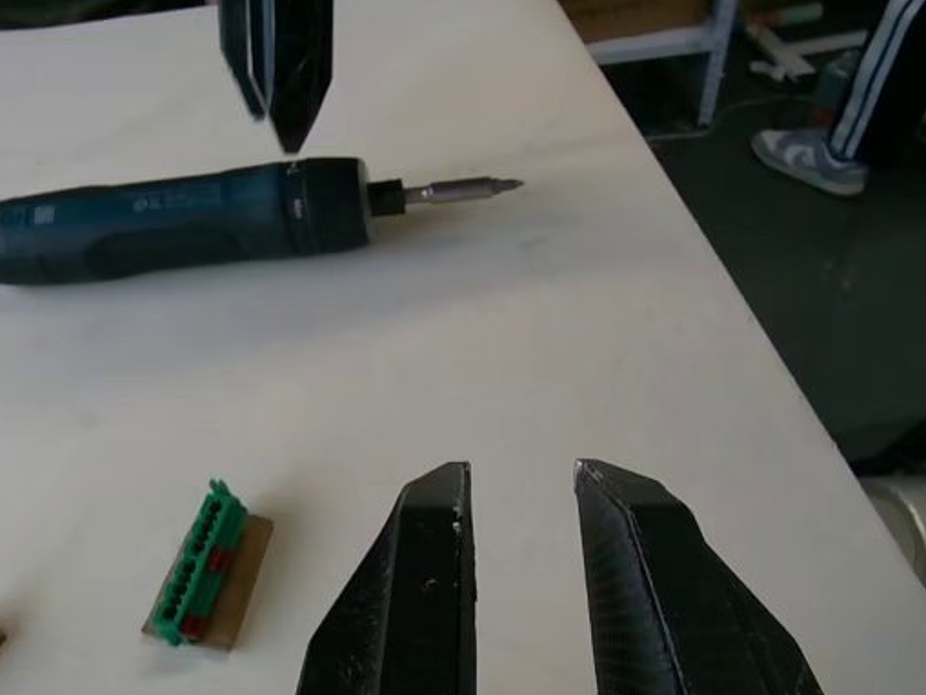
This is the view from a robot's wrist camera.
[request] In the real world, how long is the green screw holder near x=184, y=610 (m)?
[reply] Around 0.046m
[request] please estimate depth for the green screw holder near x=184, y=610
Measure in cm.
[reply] Around 20.1cm
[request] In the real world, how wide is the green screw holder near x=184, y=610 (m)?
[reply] Around 0.014m
